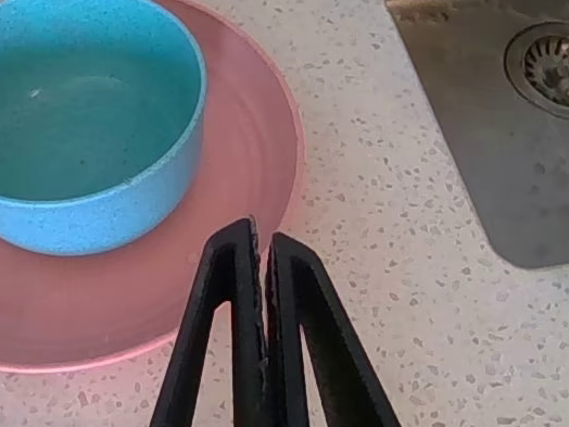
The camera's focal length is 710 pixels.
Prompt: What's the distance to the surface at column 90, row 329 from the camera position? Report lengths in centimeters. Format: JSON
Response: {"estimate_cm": 22.3}

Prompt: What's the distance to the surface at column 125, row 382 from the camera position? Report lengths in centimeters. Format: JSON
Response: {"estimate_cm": 22.9}

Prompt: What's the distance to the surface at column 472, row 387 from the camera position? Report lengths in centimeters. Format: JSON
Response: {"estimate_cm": 24.2}

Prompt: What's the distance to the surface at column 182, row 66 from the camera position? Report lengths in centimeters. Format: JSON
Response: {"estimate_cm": 24.6}

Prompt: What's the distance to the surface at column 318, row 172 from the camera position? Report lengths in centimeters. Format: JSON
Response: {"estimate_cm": 28.6}

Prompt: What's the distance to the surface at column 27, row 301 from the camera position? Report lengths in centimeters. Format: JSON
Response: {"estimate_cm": 22.6}

